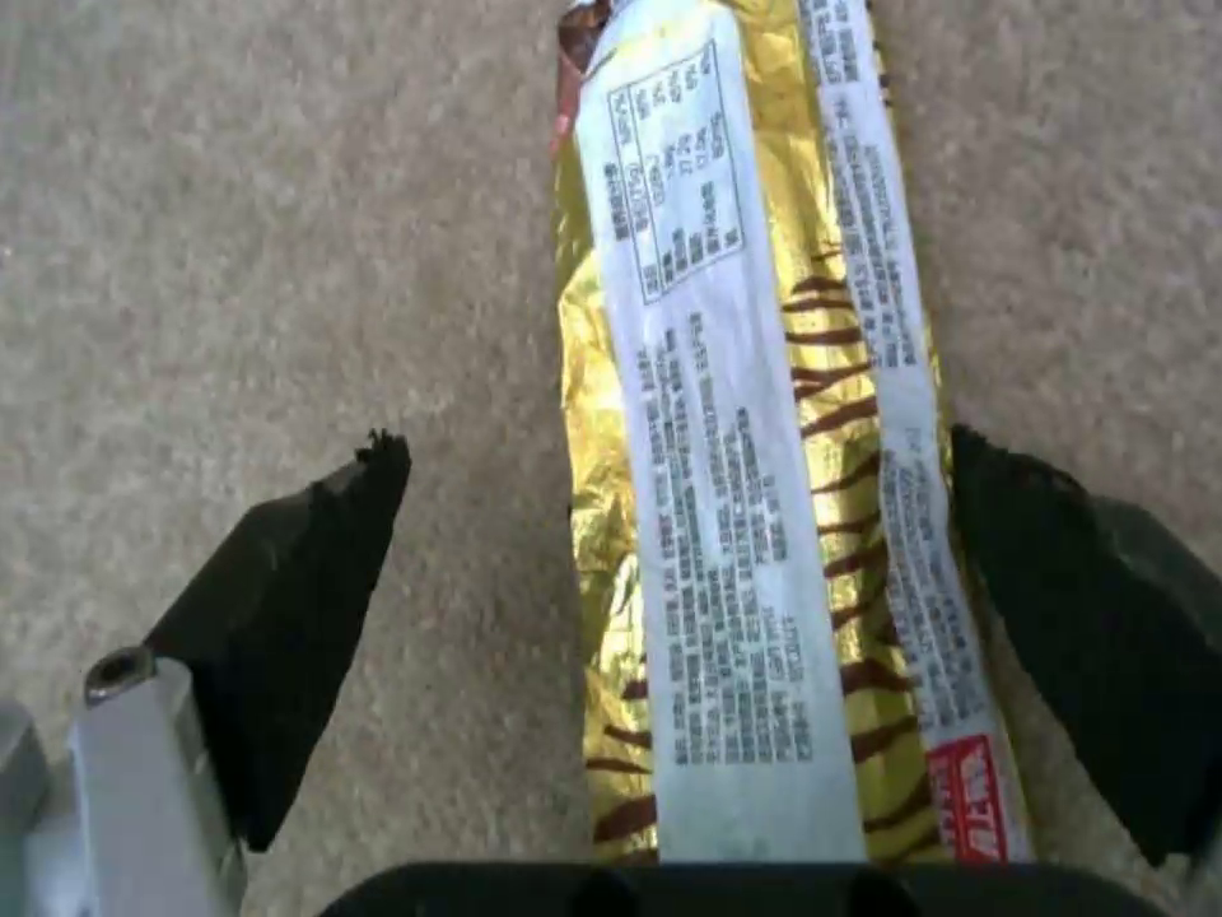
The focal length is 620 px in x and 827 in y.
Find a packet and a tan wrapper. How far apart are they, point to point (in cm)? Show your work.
Packet: at (791, 704), depth ≈ 10.0 cm
Tan wrapper: at (834, 380), depth ≈ 10.8 cm
Offset across the image ≈ 4.1 cm
Depth offset = 10.8 - 10.0 = 0.8 cm
Distance = √(offset across the image² + depth offset²) = √(4.1² + 0.8²) = 4.2 cm
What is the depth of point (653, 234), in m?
0.118
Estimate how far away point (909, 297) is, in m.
0.116
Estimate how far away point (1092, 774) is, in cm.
8.4
